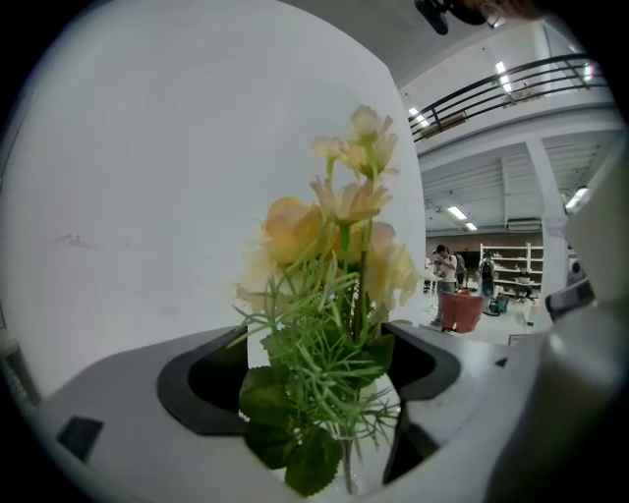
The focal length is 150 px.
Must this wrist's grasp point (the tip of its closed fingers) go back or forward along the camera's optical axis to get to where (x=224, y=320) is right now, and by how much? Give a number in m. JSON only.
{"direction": "forward", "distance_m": 0.053}

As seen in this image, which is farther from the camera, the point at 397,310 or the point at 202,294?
the point at 397,310

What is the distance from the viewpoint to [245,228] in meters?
0.176

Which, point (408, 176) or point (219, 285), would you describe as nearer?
point (219, 285)

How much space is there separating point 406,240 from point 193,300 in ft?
1.402

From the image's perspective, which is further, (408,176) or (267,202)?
(408,176)

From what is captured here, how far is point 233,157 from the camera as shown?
0.165 metres

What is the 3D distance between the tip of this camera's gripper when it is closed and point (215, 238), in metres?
0.155

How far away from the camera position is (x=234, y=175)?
0.167 meters

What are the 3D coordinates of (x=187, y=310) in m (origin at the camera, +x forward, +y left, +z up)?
(0.142, 0.158, -0.072)

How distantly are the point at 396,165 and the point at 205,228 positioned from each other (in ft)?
1.420

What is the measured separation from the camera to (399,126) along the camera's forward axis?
1.171 ft

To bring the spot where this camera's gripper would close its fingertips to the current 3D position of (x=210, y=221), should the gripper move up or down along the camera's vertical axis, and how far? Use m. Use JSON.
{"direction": "up", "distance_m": 0.091}

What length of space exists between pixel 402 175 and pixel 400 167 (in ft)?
0.076

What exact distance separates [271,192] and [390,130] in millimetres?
410

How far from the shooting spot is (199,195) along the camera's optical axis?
0.149m

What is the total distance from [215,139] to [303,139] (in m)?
0.134

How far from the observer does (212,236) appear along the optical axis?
158mm

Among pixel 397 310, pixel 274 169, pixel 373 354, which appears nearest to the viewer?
pixel 373 354

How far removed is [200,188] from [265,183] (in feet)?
0.278

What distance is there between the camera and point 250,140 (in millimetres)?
173

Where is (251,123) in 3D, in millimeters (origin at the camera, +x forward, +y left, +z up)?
(171, 97, 196)

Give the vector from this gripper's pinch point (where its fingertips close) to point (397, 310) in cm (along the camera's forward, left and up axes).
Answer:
(20.8, -19.1, -8.8)

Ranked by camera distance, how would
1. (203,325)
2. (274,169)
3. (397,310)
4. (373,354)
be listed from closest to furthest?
(373,354) → (203,325) → (274,169) → (397,310)

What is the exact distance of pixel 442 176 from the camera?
189.4cm

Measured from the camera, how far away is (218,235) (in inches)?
6.36

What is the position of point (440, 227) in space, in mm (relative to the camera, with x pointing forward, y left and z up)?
(4598, -4761, 962)
